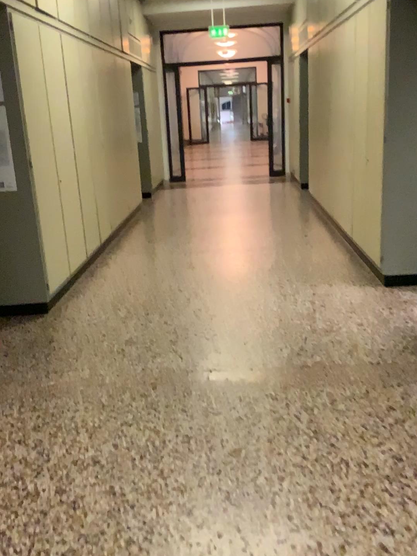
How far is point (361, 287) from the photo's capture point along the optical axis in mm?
4996

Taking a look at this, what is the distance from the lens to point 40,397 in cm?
337

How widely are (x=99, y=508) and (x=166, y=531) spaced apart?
0.31m

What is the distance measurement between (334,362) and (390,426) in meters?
0.78

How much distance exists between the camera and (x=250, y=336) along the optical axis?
4123 millimetres

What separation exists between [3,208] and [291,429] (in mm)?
2767

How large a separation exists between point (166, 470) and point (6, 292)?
2538 mm

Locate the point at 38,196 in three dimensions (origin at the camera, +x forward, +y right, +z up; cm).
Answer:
(455, -126, 60)

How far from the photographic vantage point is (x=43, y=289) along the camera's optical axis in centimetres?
473

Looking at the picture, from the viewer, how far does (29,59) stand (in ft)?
14.5

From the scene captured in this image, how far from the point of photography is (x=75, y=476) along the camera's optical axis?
2.61m

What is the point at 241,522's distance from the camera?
7.46ft

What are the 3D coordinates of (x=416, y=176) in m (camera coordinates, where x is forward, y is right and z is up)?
(4.68, 1.57, 0.76)

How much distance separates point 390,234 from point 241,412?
2.25 meters

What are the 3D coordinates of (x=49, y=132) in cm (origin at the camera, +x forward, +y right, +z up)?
(482, -124, 114)

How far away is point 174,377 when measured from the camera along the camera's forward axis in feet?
11.7

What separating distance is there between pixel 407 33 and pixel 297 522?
3.52 m

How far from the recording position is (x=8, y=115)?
14.3 ft
